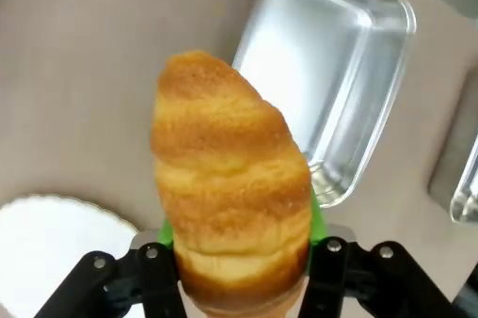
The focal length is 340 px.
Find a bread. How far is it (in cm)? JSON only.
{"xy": [231, 182], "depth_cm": 9.9}
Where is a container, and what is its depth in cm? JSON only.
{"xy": [324, 70], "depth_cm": 29.3}
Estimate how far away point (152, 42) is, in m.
0.271
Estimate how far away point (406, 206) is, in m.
0.349
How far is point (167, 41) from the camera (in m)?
0.272
